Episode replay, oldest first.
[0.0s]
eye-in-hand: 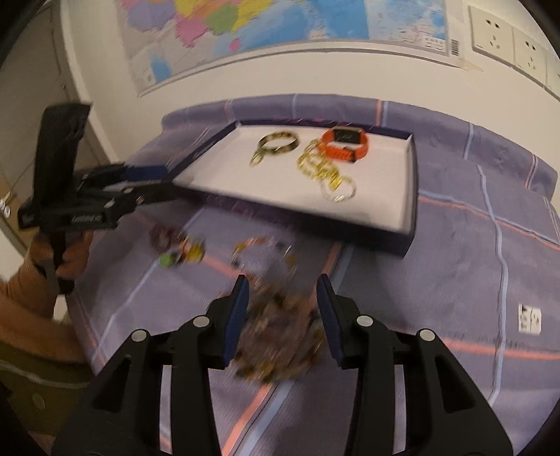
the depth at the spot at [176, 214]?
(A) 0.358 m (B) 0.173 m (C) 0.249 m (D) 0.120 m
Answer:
(C)
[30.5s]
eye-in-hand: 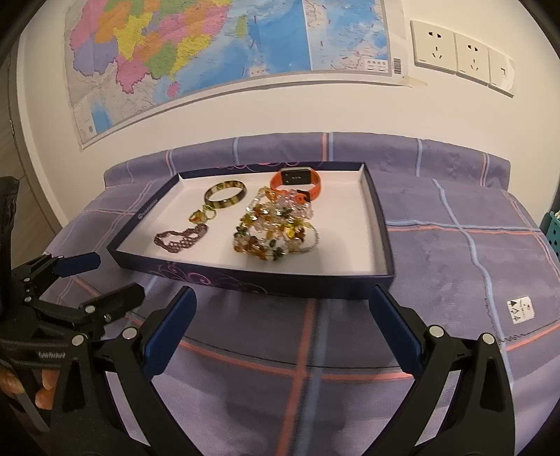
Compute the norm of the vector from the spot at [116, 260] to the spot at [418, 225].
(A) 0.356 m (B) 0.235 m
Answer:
(A)
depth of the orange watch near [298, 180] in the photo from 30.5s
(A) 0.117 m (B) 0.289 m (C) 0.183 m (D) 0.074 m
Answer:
(B)
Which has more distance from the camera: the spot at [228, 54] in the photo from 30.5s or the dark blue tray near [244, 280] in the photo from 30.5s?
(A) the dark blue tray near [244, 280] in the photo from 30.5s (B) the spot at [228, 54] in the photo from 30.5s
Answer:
(B)
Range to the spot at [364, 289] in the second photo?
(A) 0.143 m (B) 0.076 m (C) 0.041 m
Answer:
(A)
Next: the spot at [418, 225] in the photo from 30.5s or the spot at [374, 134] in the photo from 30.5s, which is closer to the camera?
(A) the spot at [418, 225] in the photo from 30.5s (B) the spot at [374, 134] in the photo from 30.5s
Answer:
(A)
